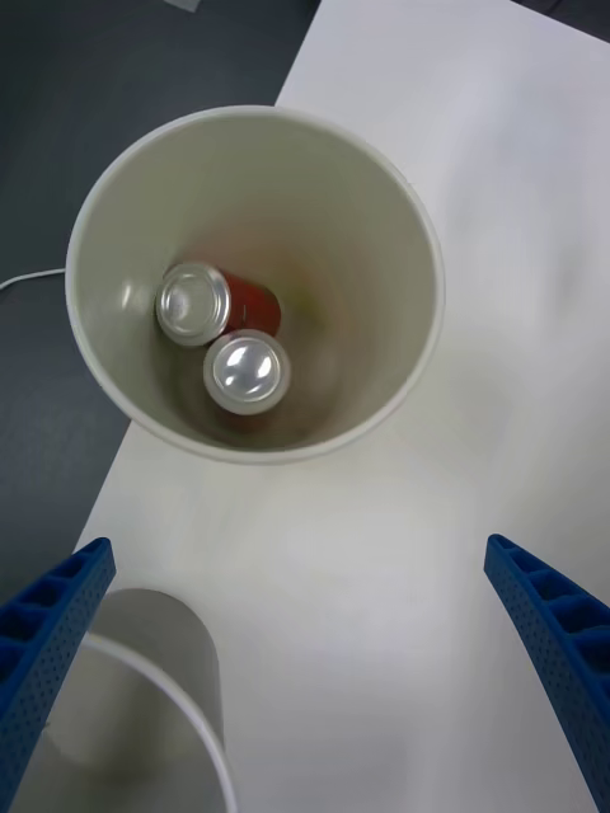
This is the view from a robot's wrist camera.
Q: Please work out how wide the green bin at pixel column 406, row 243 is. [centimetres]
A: 20.5 centimetres, roughly.
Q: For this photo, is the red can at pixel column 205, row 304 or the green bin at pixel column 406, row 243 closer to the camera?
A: The green bin is nearer the lens.
